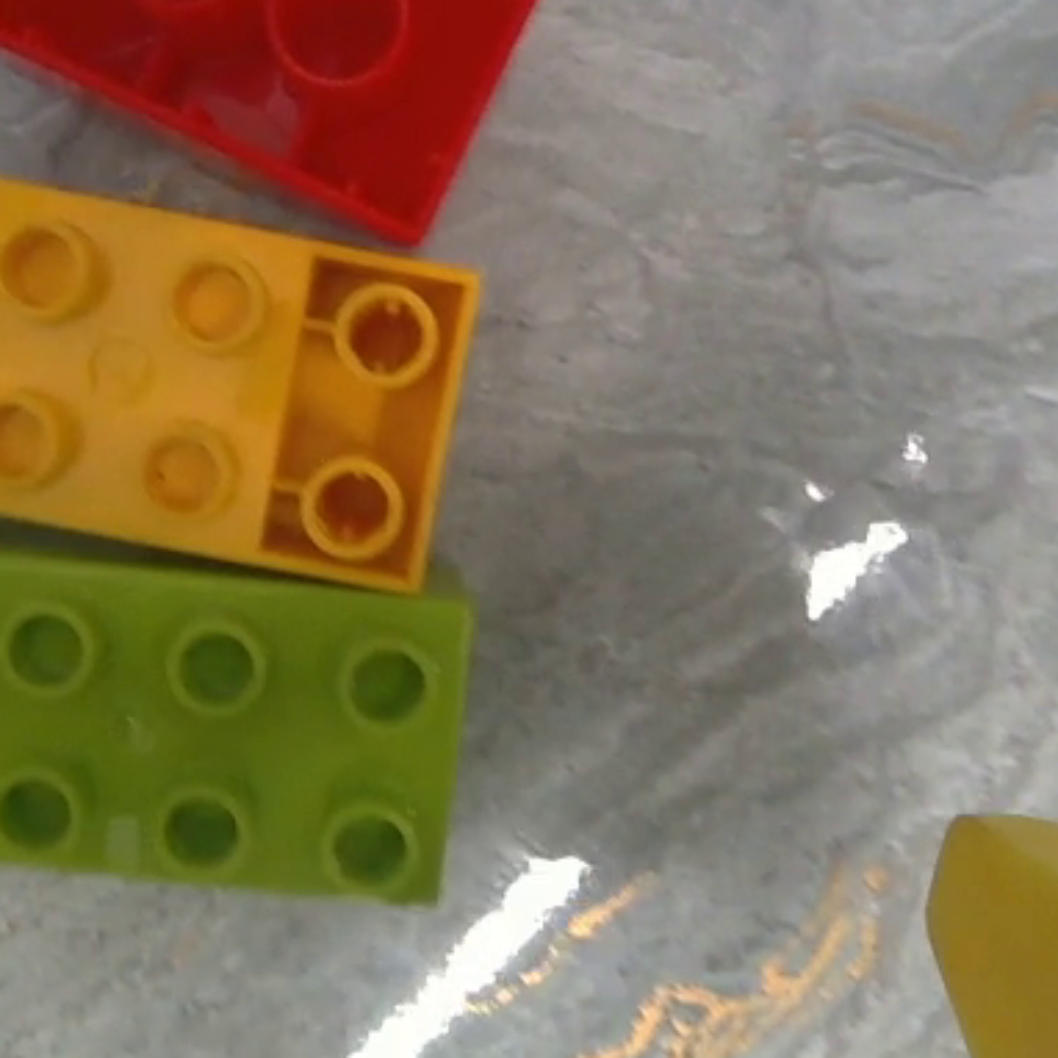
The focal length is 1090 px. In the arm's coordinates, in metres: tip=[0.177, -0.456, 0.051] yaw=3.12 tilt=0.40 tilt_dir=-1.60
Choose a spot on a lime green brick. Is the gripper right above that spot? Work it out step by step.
Lime green brick: pixel (137, 702)
Where the gripper would land: (396, 824)
Offset right in the picture ≈ -0.024 m
Offset up in the picture ≈ 0.011 m
Picture right, in the arm's axes = (cos(yaw), sin(yaw)) = (cos(3.12), sin(3.12)) = (-1.000, 0.022)
Picture up, in the arm's axes = (-sin(yaw), cos(yaw)) = (-0.022, -1.000)
Move = offset right × picture right + offset up × picture up = -0.024 × (-1.000, 0.022) + 0.011 × (-0.022, -1.000) = (0.024, -0.012) m
Goal = tip + move = (0.177, -0.456) + (0.024, -0.012) = (0.201, -0.468) m
Distance to move = √(0.024² + (-0.012)²) = 0.027 m
Lined up (within 0.02 m)? 0.027 ≥ 0.02, so no
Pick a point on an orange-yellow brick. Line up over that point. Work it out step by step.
Orange-yellow brick: pixel (134, 366)
Where the gripper would land: (396, 824)
Offset right in the picture ≈ -0.024 m
Offset up in the picture ≈ 0.043 m
Picture right, in the arm's axes = (cos(yaw), sin(yaw)) = (cos(3.12), sin(3.12)) = (-1.000, 0.022)
Picture up, in the arm's axes = (-sin(yaw), cos(yaw)) = (-0.022, -1.000)
Move = offset right × picture right + offset up × picture up = -0.024 × (-1.000, 0.022) + 0.043 × (-0.022, -1.000) = (0.023, -0.044) m
Goal = tip + move = (0.177, -0.456) + (0.023, -0.044) = (0.200, -0.500) m
Distance to move = √(0.023² + (-0.044)²) = 0.050 m
Lined up before moving (within 0.02 m)? 0.050 ≥ 0.02, so no
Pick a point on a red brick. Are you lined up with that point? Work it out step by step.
Red brick: pixel (258, 6)
Where the gripper would land: (396, 824)
Offset right in the picture ≈ -0.012 m
Offset up in the picture ≈ 0.077 m
Picture right, in the arm's axes = (cos(yaw), sin(yaw)) = (cos(3.12), sin(3.12)) = (-1.000, 0.022)
Picture up, in the arm's axes = (-sin(yaw), cos(yaw)) = (-0.022, -1.000)
Move = offset right × picture right + offset up × picture up = -0.012 × (-1.000, 0.022) + 0.077 × (-0.022, -1.000) = (0.010, -0.077) m
Goal = tip + move = (0.177, -0.456) + (0.010, -0.077) = (0.187, -0.533) m
Distance to move = √(0.010² + (-0.077)²) = 0.078 m
Lined up (within 0.02 m)? 0.078 ≥ 0.02, so no
